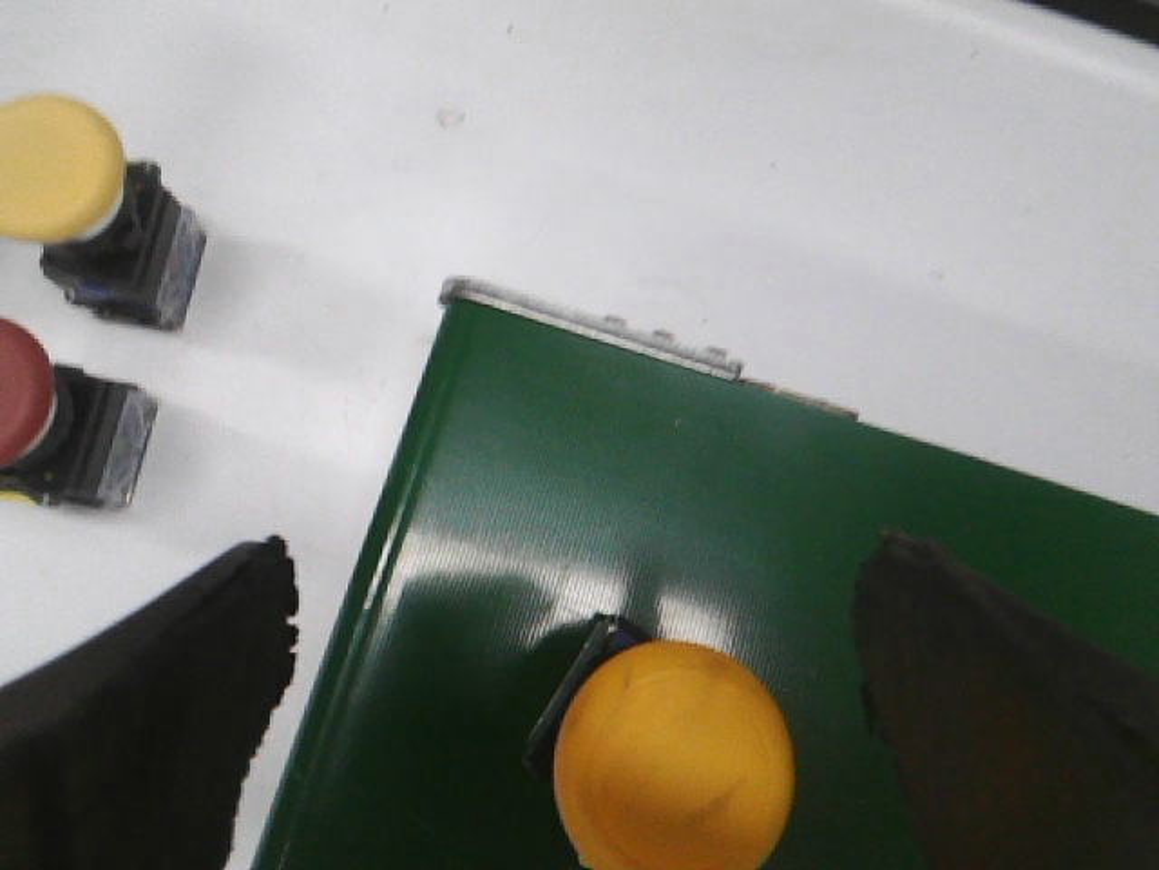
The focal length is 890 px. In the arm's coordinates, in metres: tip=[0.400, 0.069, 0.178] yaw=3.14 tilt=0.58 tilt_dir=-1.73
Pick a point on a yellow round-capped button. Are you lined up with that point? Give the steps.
Yellow round-capped button: pixel (62, 154)
Spot straight below the gripper: (521, 624)
Gap right in the picture ≈ -0.115 m
Gap up in the picture ≈ 0.108 m
Picture right, in the arm's axes = (cos(yaw), sin(yaw)) = (cos(3.14), sin(3.14)) = (-1.000, 0.002)
Picture up, in the arm's axes = (-sin(yaw), cos(yaw)) = (-0.002, -1.000)
Move = gap right × picture right + gap up × picture up = -0.115 × (-1.000, 0.002) + 0.108 × (-0.002, -1.000) = (0.115, -0.108) m
New position = tip + move = (0.400, 0.069) + (0.115, -0.108) = (0.515, -0.039) m
Length of the move = √(0.115² + (-0.108)²) = 0.158 m
Lined up (within 0.02 m)? 0.158 ≥ 0.02, so no
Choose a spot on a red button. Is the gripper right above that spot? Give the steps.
Red button: pixel (26, 370)
Spot straight below the gripper: (521, 624)
Gap right in the picture ≈ -0.116 m
Gap up in the picture ≈ 0.055 m
Picture right, in the arm's axes = (cos(yaw), sin(yaw)) = (cos(3.14), sin(3.14)) = (-1.000, 0.002)
Picture up, in the arm's axes = (-sin(yaw), cos(yaw)) = (-0.002, -1.000)
Move = gap right × picture right + gap up × picture up = -0.116 × (-1.000, 0.002) + 0.055 × (-0.002, -1.000) = (0.116, -0.055) m
New position = tip + move = (0.400, 0.069) + (0.116, -0.055) = (0.516, 0.014) m
Length of the move = √(0.116² + (-0.055)²) = 0.128 m
Lined up (within 0.02 m)? 0.128 ≥ 0.02, so no
